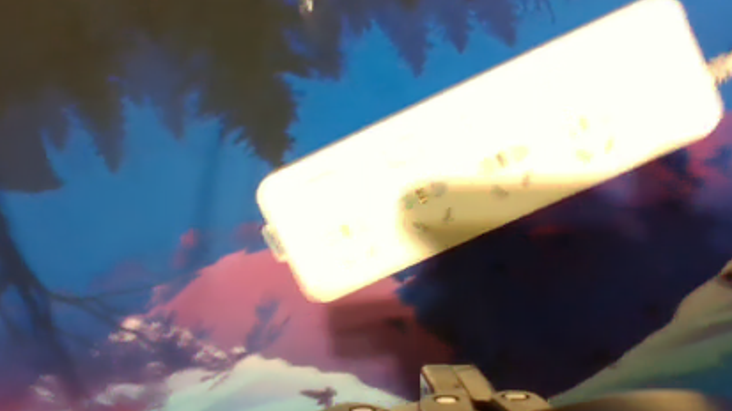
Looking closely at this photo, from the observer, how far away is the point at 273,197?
39.8 centimetres

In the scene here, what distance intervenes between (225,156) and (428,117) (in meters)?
0.108

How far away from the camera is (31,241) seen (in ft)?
1.396

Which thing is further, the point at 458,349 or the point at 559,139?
the point at 458,349

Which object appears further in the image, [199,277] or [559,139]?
[199,277]

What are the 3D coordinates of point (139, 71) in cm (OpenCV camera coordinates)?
(-11.8, -6.9, 40.9)

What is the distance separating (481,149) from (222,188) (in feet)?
0.446

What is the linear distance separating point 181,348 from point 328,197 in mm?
124

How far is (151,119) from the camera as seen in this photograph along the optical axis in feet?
1.358

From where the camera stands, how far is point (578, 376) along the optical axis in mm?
443

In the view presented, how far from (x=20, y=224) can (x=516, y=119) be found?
0.266 meters

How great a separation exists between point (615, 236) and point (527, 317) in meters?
0.063

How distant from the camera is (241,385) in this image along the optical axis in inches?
17.36

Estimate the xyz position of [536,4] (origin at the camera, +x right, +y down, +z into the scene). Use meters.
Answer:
(0.085, -0.101, 0.408)

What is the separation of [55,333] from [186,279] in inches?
3.18

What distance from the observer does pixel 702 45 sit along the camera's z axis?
1.356 ft

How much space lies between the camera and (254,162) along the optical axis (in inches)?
16.48

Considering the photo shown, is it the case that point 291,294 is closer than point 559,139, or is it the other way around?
point 559,139

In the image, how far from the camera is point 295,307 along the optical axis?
17.06 inches

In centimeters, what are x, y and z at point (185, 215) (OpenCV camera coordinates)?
(-9.7, 0.5, 42.3)

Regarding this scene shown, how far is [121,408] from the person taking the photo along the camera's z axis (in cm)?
44.3
